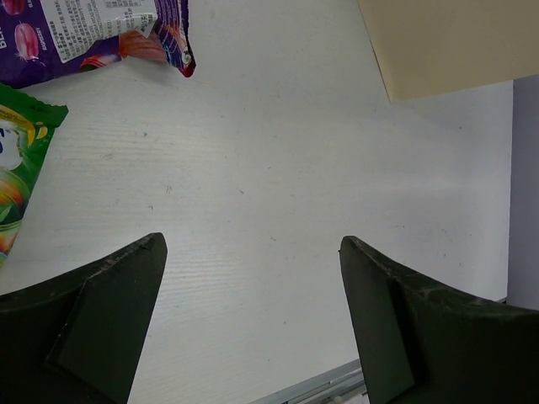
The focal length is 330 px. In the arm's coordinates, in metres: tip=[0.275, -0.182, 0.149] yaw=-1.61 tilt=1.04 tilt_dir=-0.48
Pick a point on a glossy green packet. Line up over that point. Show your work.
Glossy green packet: at (29, 121)
Spot straight below the gripper: (157, 227)
Gap right in the picture ≈ -0.084 m
Gap up in the picture ≈ 0.068 m
Picture right, in the arm's axes = (cos(yaw), sin(yaw)) = (cos(-1.61), sin(-1.61)) = (-0.039, -0.999)
Picture up, in the arm's axes = (-sin(yaw), cos(yaw)) = (0.999, -0.039)
Move = gap right × picture right + gap up × picture up = -0.084 × (-0.039, -0.999) + 0.068 × (0.999, -0.039) = (0.071, 0.081) m
New position = tip + move = (0.275, -0.182) + (0.071, 0.081) = (0.346, -0.101) m
Distance to move = √(0.071² + 0.081²) = 0.108 m
Lined up before the move (within 0.02 m)? 0.108 ≥ 0.02, so no
